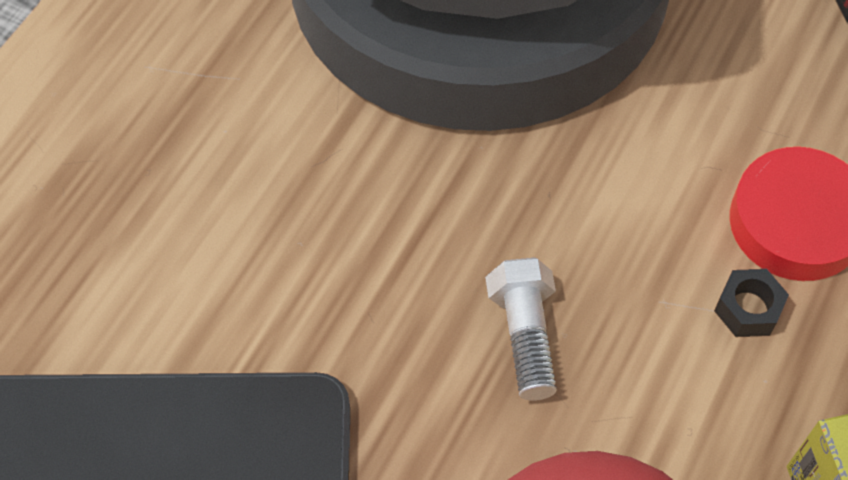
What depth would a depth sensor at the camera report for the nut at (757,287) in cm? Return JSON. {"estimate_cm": 42.6}
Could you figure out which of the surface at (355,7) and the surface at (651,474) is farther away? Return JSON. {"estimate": "surface at (355,7)"}
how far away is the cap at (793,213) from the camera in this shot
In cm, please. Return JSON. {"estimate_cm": 43.1}
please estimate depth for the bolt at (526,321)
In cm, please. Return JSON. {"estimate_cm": 41.0}
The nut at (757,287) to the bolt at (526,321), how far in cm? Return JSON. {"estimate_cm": 7.8}
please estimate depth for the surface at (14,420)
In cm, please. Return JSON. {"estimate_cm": 40.2}
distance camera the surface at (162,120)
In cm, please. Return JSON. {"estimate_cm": 46.5}
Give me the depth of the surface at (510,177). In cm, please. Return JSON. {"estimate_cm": 45.3}
